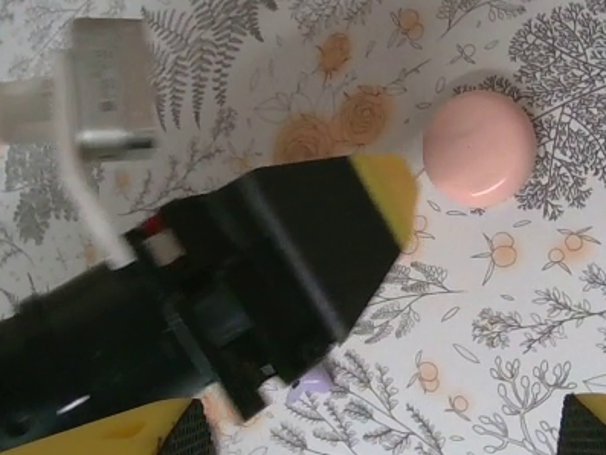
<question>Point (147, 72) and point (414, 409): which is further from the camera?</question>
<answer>Point (414, 409).</answer>
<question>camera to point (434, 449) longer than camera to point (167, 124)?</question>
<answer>No.</answer>
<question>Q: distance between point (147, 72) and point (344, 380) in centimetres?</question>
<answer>18 centimetres.</answer>
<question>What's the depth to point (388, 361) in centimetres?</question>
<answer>29 centimetres.</answer>
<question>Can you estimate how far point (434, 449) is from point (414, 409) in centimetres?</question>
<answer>2 centimetres.</answer>
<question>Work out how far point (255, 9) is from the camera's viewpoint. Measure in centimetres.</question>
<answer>34 centimetres.</answer>
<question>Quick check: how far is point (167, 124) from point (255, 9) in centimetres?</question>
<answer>10 centimetres.</answer>
